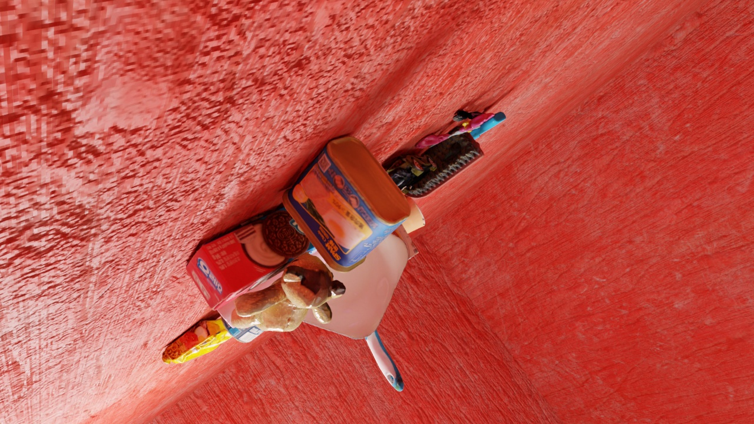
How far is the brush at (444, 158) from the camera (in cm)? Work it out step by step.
Opposite edges: (402, 191), (474, 139)
True span parallel to the image plane ≈ 14.6 cm
Apparent span = sqrt((474 - 402)^2 + (191 - 139)^2) = 89 px
Focal length ≈ 540 px
Depth = focal length * true span / apparent span = 540 * 14.6 / 89 = 88.6 cm
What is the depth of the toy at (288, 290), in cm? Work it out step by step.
Opposite edges: (233, 327), (326, 266)
True span parallel to the image plane ≈ 11.3 cm
Apparent span = sqrt((326 - 233)^2 + (327 - 266)^2) = 111 px
Depth = focal length * true span / apparent span = 540 * 11.3 / 111 = 55.0 cm
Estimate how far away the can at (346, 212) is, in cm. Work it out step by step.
Opposite edges: (310, 163), (379, 244)
True span parallel to the image plane ≈ 10.0 cm
Apparent span = sqrt((379 - 310)^2 + (244 - 163)^2) = 106 px
Depth = focal length * true span / apparent span = 540 * 10.0 / 106 = 50.9 cm
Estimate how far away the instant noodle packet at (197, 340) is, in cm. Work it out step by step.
Opposite edges: (163, 361), (223, 320)
True span parallel to the image plane ≈ 12.4 cm
Apparent span = sqrt((223 - 163)^2 + (361 - 320)^2) = 73 px
Depth = focal length * true span / apparent span = 540 * 12.4 / 73 = 91.7 cm
